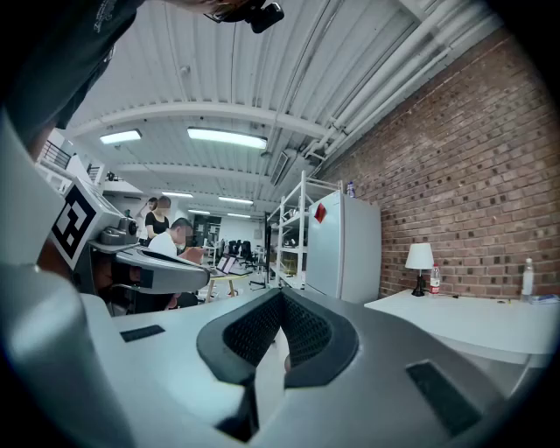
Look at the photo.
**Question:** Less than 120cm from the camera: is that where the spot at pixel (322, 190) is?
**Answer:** Nope

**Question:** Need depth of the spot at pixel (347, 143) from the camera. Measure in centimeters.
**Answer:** In camera coordinates, the spot at pixel (347, 143) has a depth of 165.3cm.

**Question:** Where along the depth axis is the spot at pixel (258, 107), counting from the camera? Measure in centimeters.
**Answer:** From the viewpoint of this photo, the spot at pixel (258, 107) is 150.9cm away.

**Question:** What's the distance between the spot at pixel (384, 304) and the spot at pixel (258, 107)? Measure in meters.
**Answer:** As the crow flies, the spot at pixel (384, 304) to the spot at pixel (258, 107) is 2.461m.

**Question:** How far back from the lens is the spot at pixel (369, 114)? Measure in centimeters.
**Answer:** Along the camera's viewing axis, the spot at pixel (369, 114) is 105.9cm out.

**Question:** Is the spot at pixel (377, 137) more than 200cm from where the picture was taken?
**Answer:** Nope

